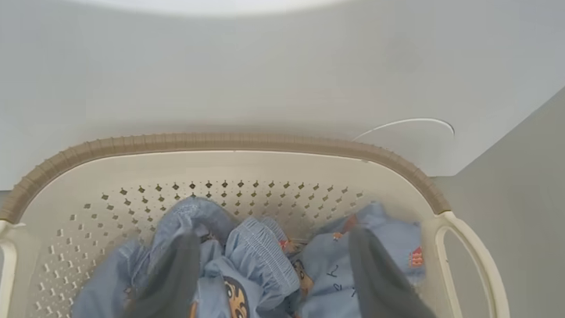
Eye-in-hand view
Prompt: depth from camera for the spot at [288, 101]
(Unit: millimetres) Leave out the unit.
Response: 274

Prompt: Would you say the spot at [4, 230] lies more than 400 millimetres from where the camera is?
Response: no

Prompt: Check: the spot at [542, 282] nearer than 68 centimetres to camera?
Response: yes

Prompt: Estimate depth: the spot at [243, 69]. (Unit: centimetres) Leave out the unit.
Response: 24.2

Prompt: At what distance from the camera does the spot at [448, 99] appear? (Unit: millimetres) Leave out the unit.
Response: 299

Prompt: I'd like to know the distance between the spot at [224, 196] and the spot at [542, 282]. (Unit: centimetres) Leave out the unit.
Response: 37.2

